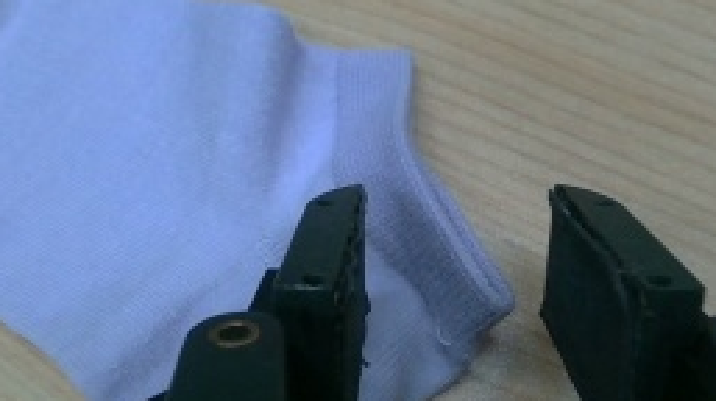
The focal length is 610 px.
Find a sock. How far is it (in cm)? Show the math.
Pixel: (87, 129)
Edge pixels: (42, 345), (226, 2)
Size in pixels = √((226 - 42)² + (345 - 2)²) = 389 px
True size ≈ 8.3 cm
Depth = focal length · true size / size in pixels = 610 · 8.3 / 389 = 13.0 cm
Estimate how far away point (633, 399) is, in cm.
7.3
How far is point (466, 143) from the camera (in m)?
0.13
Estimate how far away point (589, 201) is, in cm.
9.0
